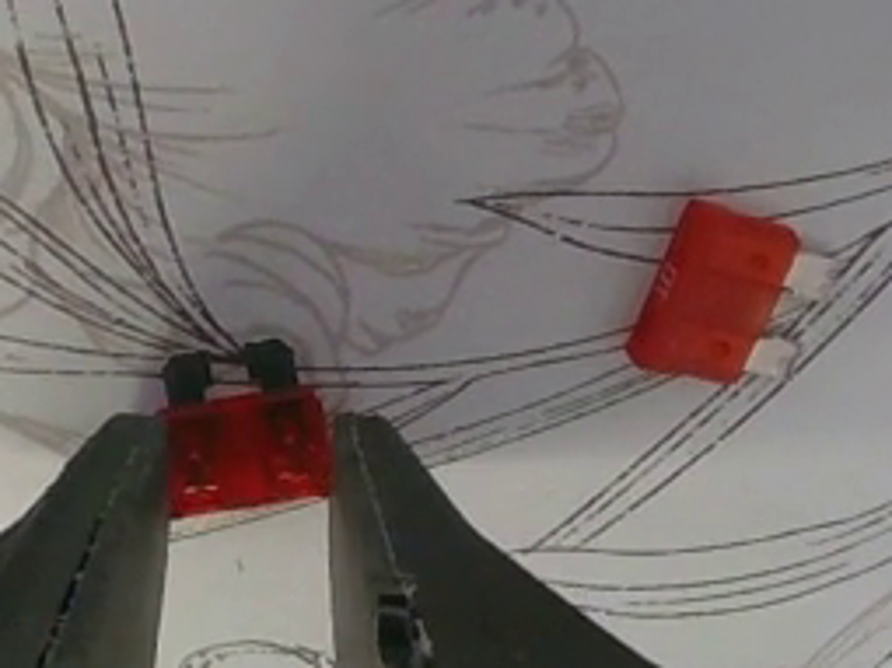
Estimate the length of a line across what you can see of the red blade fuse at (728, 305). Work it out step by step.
Real span ~ 1.8 cm
Edge pixels: (698, 376), (764, 222)
Apparent span = sqrt((764 - 698)**2 + (376 - 222)**2) = 168 px
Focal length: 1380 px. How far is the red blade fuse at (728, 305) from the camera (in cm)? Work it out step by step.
Depth = focal length * real span / apparent span = 1380 * 1.8 / 168 = 14.8 cm
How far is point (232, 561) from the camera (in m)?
0.158
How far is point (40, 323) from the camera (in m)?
0.147
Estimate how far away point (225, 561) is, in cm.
15.8
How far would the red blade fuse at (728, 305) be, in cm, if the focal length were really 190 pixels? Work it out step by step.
Depth = focal length * real span / apparent span = 190 * 1.8 / 168 = 2.0 cm
